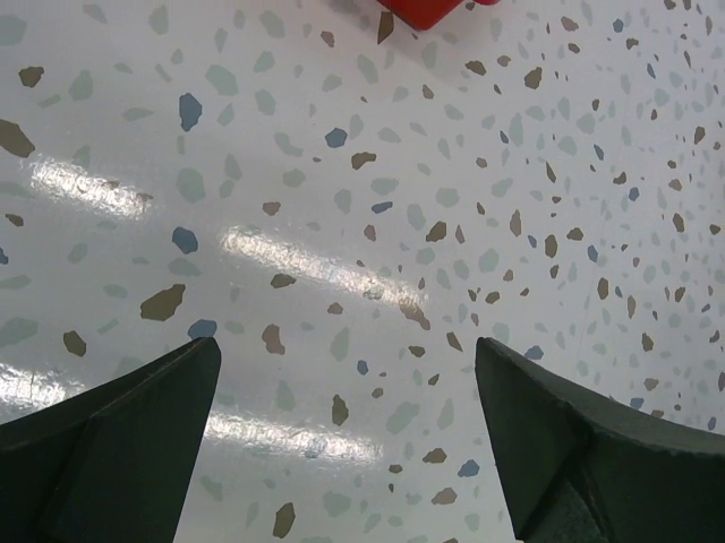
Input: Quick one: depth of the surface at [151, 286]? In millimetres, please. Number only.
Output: 238
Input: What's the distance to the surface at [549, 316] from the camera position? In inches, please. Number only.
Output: 14.1
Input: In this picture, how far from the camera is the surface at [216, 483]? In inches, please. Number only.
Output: 9.7
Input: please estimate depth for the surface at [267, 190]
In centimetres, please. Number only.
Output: 26.6
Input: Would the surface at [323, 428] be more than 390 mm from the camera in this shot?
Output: No.
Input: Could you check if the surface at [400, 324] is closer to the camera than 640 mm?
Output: Yes.
